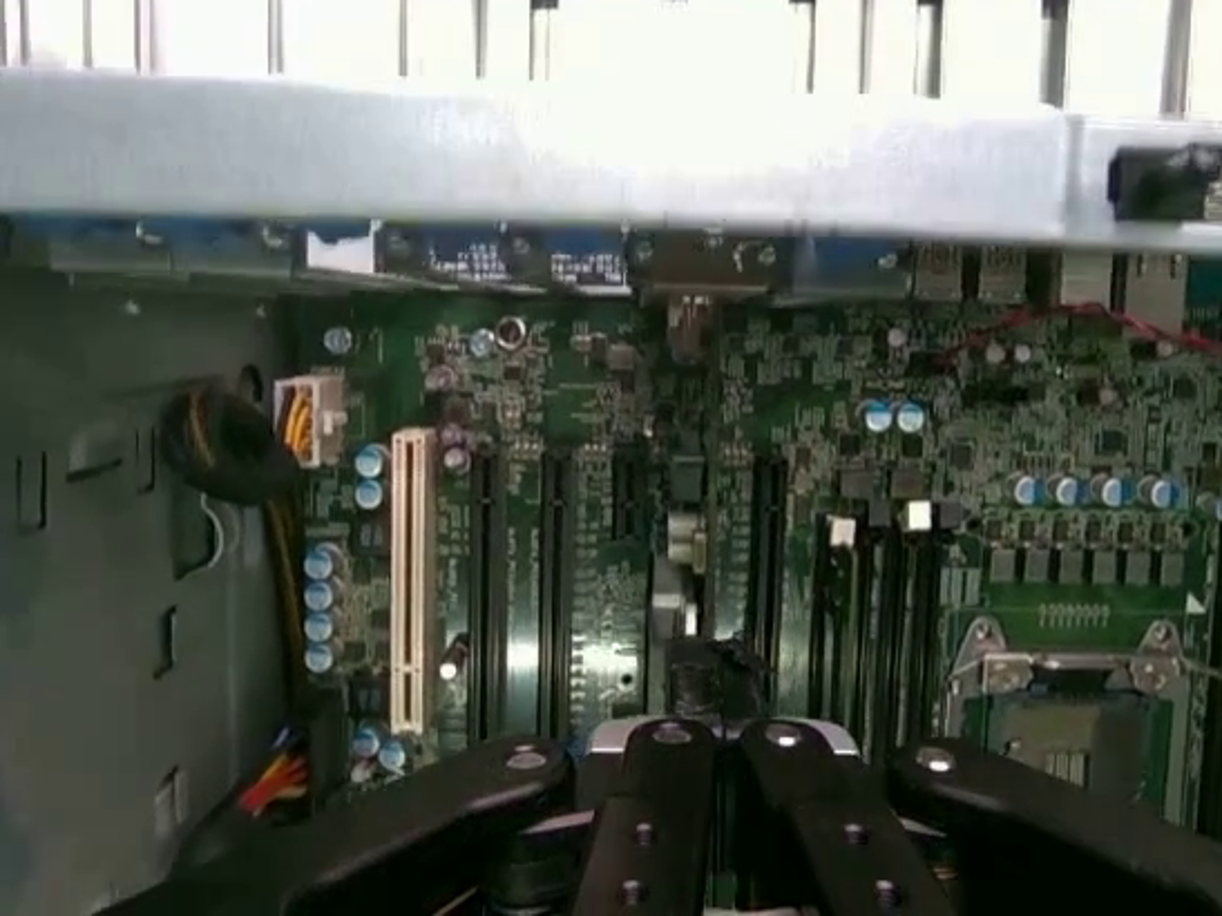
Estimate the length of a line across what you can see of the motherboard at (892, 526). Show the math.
Actual size ≈ 27.3 cm
Edge pixels: (307, 501), (1218, 540)
Size in the image = √((1218 − 307)² + (540 − 501)²) = 912 px
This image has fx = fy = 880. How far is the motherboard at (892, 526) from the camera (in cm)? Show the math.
Distance from the camera = focal length × actual size / size in the image = 880 × 27.3 / 912 = 26.3 cm
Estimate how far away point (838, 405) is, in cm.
25.8
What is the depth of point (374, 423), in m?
0.25
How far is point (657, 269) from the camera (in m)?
0.15
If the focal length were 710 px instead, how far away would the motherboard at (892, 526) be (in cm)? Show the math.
Distance from the camera = focal length × actual size / size in the image = 710 × 27.3 / 912 = 21.3 cm
